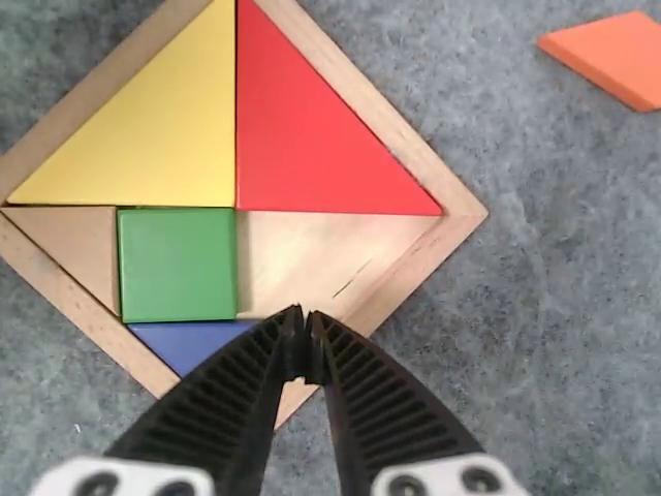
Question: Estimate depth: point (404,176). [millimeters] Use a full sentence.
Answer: The z-distance from the camera to point (404,176) is 159 millimeters.

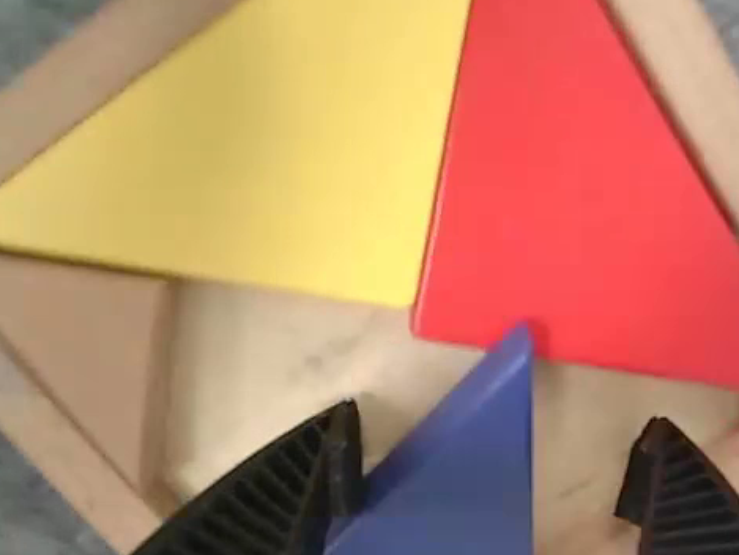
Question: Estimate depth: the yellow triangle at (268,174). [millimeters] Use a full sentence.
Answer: The z-distance from the camera to the yellow triangle at (268,174) is 109 millimeters.

